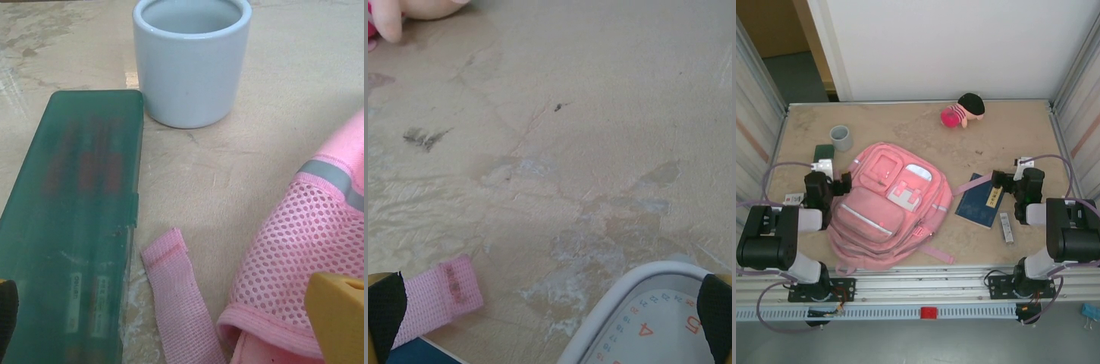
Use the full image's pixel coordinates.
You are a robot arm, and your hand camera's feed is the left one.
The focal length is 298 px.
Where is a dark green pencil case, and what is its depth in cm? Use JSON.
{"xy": [73, 206], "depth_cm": 15.2}
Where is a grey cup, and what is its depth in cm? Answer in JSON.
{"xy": [190, 61], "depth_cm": 17.9}
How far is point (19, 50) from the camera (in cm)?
30.0
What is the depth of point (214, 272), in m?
0.154
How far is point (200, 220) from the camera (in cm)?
17.3
